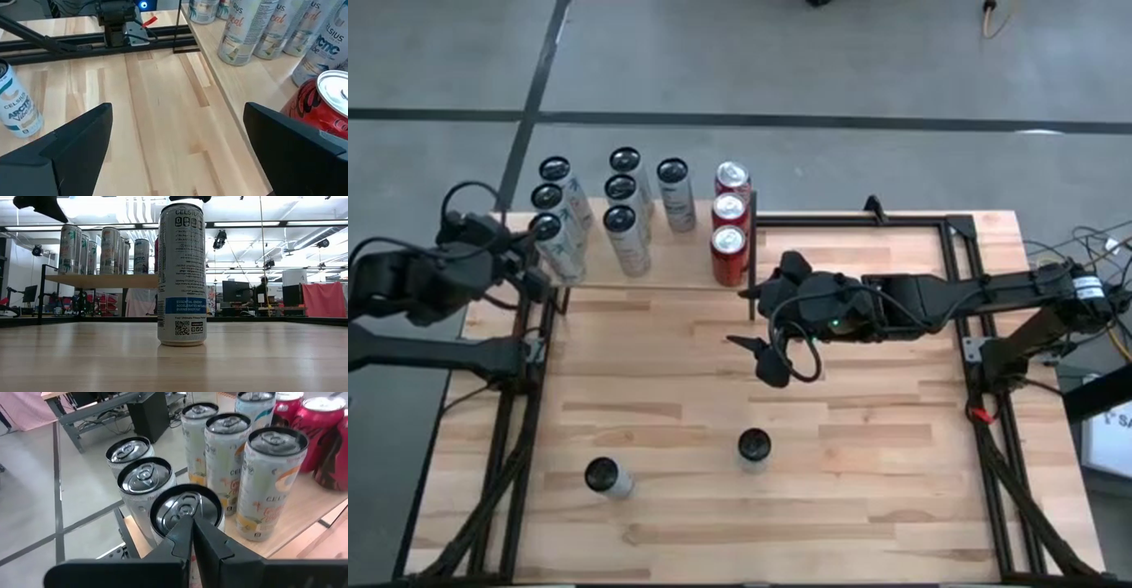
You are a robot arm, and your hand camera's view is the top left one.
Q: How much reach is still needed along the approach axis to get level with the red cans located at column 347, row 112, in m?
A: about 0.049 meters
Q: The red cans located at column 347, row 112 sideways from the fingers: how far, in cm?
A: 12.9 centimeters right
